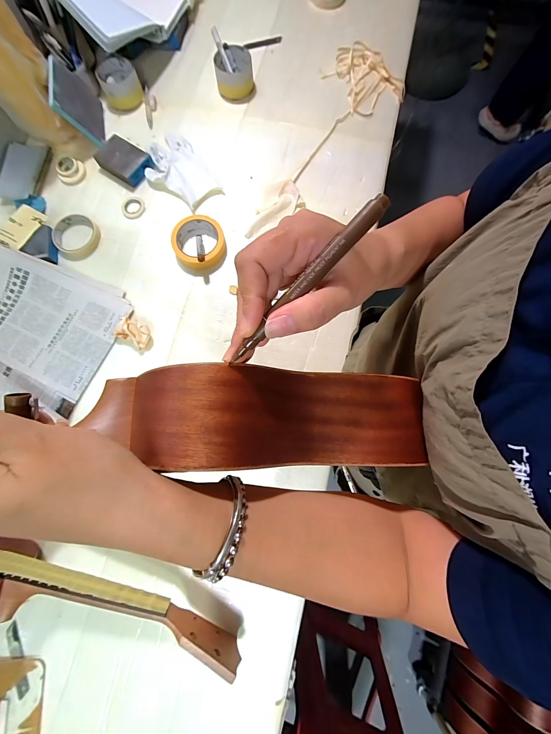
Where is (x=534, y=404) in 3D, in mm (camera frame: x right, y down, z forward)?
(137, 20, 146)

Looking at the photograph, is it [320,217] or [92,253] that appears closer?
[320,217]

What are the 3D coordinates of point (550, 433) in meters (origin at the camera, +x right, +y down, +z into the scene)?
(0.136, 0.033, 0.136)

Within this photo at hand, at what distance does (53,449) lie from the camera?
12.9 cm

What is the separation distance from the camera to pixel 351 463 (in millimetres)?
202

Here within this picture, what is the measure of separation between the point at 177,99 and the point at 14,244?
472 mm

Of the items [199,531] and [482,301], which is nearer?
[199,531]

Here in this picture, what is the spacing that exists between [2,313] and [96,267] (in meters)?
0.194

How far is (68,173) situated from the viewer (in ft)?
1.910

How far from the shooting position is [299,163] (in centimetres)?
57.9

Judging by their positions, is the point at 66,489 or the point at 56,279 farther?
the point at 56,279

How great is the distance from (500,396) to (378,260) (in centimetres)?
10.7

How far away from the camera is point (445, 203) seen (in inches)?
11.24

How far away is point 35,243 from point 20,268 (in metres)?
0.055

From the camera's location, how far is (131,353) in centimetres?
50.7

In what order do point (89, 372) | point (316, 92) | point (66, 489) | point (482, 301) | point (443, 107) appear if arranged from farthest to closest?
point (443, 107)
point (316, 92)
point (89, 372)
point (482, 301)
point (66, 489)

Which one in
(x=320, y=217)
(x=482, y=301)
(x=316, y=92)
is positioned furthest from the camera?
(x=316, y=92)

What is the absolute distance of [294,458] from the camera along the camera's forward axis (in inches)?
7.66

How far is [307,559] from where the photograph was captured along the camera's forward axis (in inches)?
6.75

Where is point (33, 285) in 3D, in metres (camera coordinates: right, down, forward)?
(-0.465, -0.156, 0.531)

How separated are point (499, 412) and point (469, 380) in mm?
24

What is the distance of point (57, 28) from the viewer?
564 millimetres

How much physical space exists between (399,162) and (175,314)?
4.731 ft
